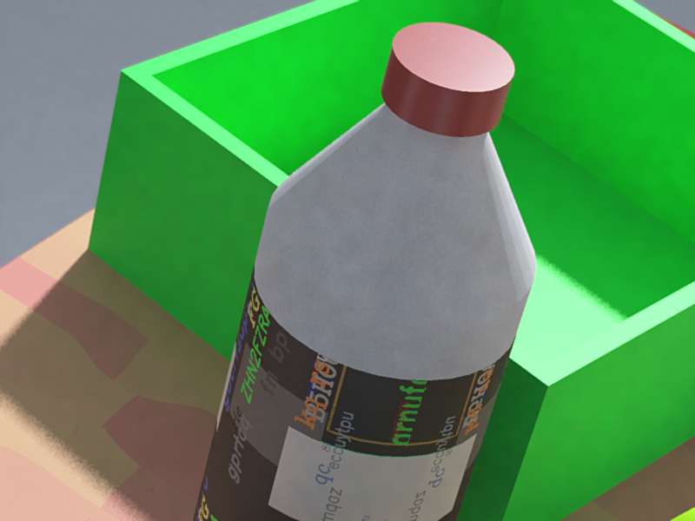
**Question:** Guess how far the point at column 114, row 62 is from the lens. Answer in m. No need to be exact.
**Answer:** 2.65 metres

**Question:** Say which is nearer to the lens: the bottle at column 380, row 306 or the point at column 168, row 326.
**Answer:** The bottle at column 380, row 306

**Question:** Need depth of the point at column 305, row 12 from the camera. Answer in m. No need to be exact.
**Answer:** 0.80 metres

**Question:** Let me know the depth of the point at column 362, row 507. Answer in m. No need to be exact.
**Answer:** 0.62 metres

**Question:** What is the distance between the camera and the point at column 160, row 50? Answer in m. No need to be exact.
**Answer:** 2.69 metres

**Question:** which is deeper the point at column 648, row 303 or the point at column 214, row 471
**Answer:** The point at column 648, row 303

